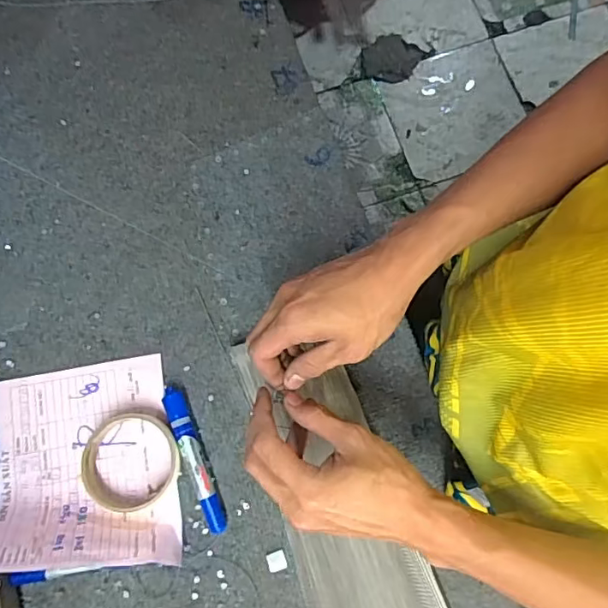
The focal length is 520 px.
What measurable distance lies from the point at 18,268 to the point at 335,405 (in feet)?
1.136

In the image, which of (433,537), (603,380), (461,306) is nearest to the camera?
(603,380)

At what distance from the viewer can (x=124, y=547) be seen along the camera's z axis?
0.446m

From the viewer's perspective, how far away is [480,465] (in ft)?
1.381

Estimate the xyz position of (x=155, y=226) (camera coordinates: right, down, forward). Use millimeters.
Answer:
(-155, -81, 544)

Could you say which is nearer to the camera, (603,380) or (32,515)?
(603,380)

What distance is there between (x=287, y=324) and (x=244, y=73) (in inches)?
14.05

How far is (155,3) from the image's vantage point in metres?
0.597

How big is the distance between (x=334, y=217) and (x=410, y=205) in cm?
105.6

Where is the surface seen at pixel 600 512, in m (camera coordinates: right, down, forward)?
(0.189, 0.132, 0.332)

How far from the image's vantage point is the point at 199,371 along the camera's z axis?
514 millimetres

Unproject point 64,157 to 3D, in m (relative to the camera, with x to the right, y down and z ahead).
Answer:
(-0.255, -0.157, 0.557)

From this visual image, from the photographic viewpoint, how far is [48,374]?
50.4 centimetres

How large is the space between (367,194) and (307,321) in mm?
1276

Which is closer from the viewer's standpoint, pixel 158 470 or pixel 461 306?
pixel 461 306

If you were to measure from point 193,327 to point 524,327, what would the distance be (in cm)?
32.2

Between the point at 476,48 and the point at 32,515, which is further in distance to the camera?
the point at 476,48

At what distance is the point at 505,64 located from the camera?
5.453 ft

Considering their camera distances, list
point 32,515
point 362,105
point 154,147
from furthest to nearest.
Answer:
point 362,105 > point 154,147 > point 32,515

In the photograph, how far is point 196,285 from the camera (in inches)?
20.91

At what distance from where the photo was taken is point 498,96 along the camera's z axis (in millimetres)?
1631

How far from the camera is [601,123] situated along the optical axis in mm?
350

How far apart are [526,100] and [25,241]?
5.193 feet
